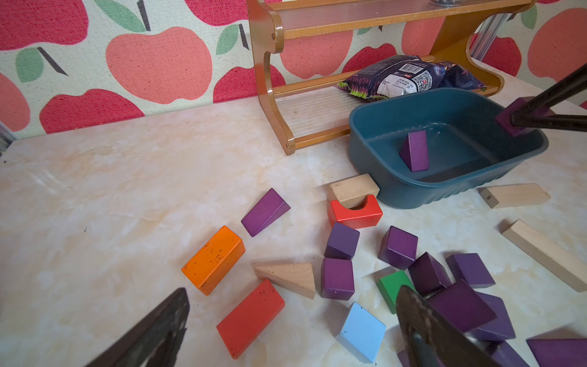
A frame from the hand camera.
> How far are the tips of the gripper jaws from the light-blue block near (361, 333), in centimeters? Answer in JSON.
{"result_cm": 12.1}
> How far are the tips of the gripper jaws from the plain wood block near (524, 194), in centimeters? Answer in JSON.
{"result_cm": 36.9}
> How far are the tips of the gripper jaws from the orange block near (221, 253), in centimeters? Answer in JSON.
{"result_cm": 14.4}
